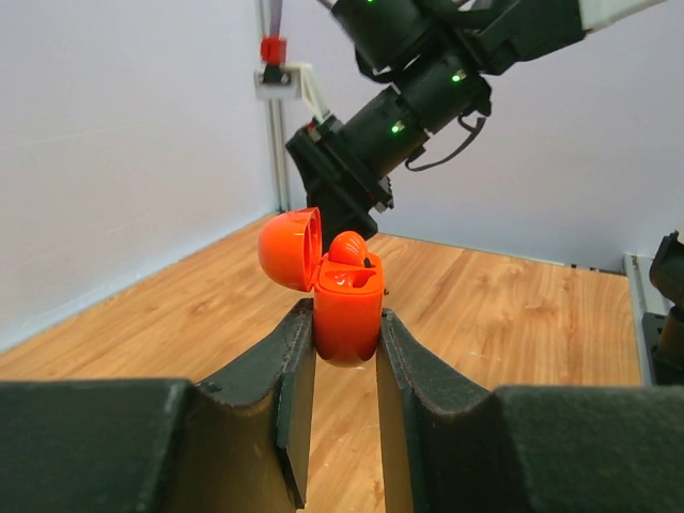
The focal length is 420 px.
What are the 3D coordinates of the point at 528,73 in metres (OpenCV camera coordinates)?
(0.300, -0.312, 0.690)

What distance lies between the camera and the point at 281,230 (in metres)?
0.119

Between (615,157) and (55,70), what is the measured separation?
2.765 feet

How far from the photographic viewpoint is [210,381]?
7.8 cm

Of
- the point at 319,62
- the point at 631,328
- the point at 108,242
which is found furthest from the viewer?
the point at 319,62

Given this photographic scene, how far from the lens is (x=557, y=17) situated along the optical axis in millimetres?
284

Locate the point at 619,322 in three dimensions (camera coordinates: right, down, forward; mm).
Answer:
(360, 82, 550)

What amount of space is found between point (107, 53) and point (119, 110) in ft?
0.256

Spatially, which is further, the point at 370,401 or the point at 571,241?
the point at 571,241

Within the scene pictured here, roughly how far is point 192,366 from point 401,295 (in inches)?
11.98

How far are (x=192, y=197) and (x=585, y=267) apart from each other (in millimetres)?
749

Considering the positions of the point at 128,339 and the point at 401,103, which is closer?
the point at 401,103

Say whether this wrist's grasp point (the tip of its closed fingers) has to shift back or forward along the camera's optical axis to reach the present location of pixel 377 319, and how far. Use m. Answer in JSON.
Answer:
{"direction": "back", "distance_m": 0.030}

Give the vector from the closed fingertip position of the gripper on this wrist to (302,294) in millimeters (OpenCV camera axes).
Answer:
(-68, 33, 485)

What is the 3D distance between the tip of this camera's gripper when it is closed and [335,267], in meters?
0.026

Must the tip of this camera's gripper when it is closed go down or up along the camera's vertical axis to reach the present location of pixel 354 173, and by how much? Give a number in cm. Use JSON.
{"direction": "up", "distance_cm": 8.8}

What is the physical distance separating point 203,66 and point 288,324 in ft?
2.545

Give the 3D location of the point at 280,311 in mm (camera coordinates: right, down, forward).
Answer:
(-97, 73, 594)

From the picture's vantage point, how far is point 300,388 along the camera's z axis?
96 millimetres

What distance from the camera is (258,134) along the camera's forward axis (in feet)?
3.019

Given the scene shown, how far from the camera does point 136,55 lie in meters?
0.639

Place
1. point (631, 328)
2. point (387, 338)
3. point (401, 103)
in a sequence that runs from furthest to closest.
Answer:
1. point (631, 328)
2. point (401, 103)
3. point (387, 338)

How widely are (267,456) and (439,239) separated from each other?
854 mm

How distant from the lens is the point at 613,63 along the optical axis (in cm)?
63.2

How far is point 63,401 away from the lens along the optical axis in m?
0.033

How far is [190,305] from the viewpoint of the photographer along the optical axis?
0.615m

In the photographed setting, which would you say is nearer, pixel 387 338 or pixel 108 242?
pixel 387 338
